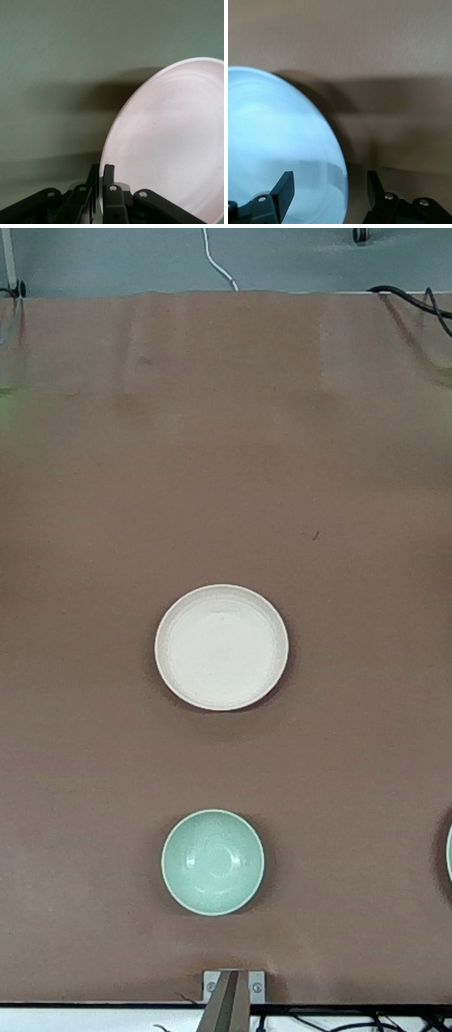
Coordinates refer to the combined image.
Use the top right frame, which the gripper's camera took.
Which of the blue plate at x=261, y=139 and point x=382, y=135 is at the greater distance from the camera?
The blue plate at x=261, y=139.
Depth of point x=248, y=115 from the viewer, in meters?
0.197 meters.
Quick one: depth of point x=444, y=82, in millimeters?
131 millimeters.
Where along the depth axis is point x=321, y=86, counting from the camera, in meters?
0.168 meters.
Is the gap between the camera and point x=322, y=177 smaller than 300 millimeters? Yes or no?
Yes.
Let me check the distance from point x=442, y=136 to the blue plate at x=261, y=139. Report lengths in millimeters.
176 millimeters.
